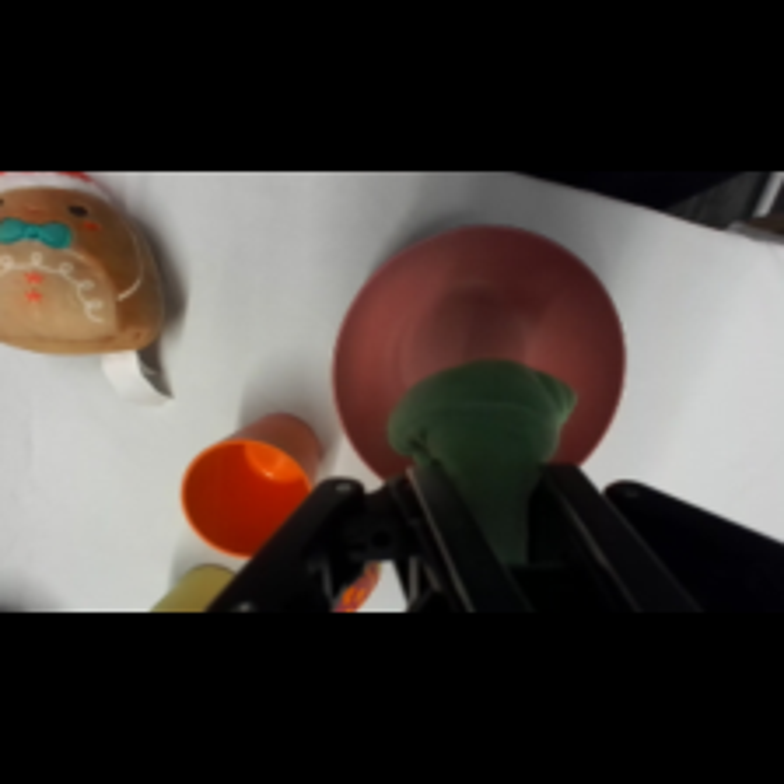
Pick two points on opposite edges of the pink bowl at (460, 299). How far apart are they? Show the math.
Physical size ≈ 16.9 cm
Opposite edges: (336, 360), (622, 339)
Size in pixels = √((622 - 336)² + (360 - 339)²) = 287 px
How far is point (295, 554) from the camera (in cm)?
8.7
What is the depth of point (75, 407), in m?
0.319
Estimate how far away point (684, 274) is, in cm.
29.7
